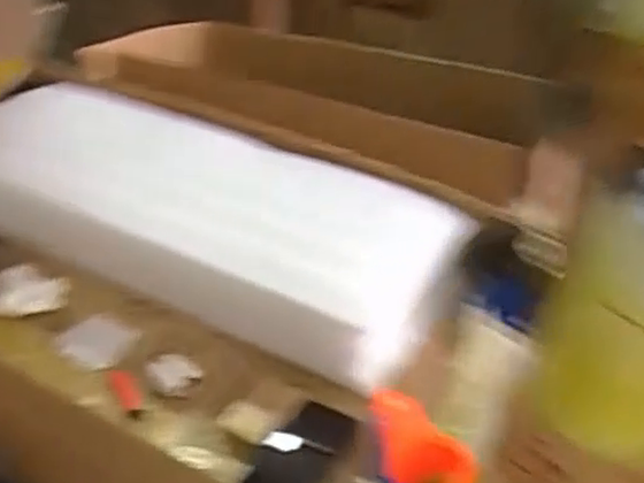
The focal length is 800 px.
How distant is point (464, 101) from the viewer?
1.356 meters

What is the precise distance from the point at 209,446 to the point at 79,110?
62.6 centimetres

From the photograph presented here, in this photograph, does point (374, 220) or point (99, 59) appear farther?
point (99, 59)

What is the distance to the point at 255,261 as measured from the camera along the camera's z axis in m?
0.948

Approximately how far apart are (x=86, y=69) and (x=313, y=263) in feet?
1.958

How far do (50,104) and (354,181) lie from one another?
526 millimetres

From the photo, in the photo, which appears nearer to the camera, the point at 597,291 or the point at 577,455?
the point at 597,291

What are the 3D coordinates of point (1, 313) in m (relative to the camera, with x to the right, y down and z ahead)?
(-0.425, 0.095, 1.041)

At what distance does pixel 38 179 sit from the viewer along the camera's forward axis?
113.6 cm

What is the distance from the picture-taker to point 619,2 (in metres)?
0.368

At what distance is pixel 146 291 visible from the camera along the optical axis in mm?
1048

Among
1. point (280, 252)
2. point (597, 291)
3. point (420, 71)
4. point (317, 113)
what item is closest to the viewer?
point (597, 291)

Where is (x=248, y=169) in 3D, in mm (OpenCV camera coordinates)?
(-100, -98, 1094)

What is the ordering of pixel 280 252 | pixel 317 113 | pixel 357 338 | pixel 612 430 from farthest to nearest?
pixel 317 113
pixel 280 252
pixel 357 338
pixel 612 430

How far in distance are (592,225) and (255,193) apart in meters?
0.735

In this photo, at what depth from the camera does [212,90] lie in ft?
4.095

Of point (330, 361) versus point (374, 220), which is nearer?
point (330, 361)

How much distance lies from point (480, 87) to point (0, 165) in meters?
0.760

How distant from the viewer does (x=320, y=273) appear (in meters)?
0.938

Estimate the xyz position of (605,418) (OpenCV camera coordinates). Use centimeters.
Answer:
(14.2, 8.8, 39.8)

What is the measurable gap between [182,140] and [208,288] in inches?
11.72

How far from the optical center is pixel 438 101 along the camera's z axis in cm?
137.4

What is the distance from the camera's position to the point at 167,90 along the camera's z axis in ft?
4.144
